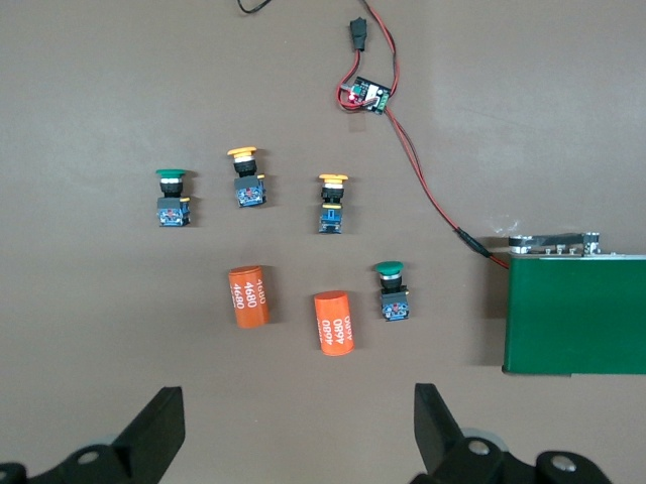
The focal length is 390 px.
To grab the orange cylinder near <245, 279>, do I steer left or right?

left

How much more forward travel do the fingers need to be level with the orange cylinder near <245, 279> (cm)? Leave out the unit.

36.3

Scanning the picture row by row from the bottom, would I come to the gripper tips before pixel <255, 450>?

no

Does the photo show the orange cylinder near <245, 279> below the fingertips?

no

